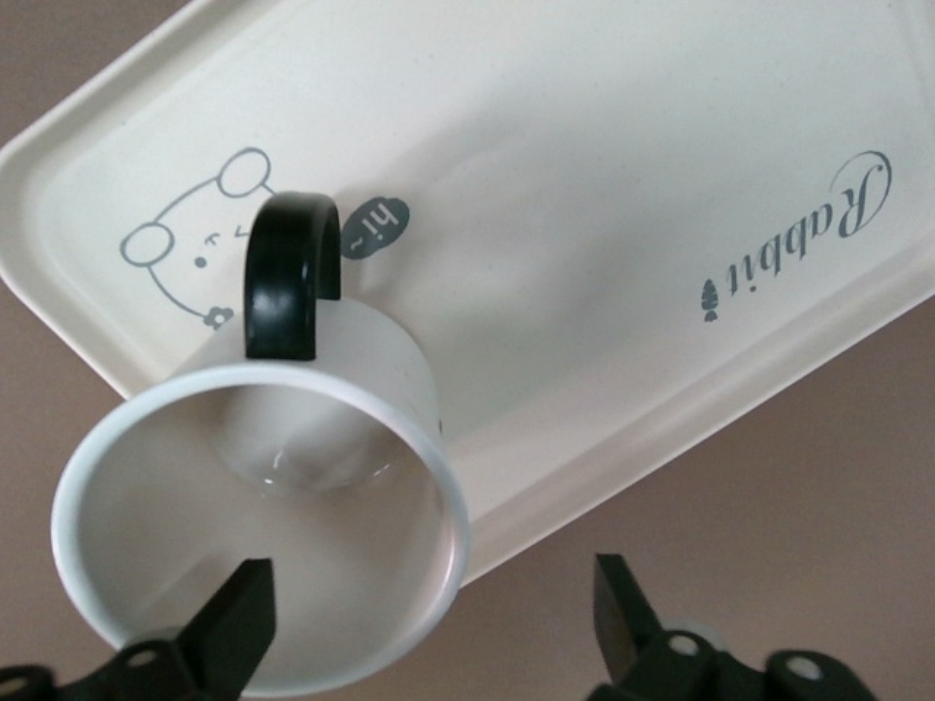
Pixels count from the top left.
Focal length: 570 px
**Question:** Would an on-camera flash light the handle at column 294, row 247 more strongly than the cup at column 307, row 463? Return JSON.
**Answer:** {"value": "yes"}

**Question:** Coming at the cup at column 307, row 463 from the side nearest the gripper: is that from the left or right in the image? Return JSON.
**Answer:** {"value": "right"}

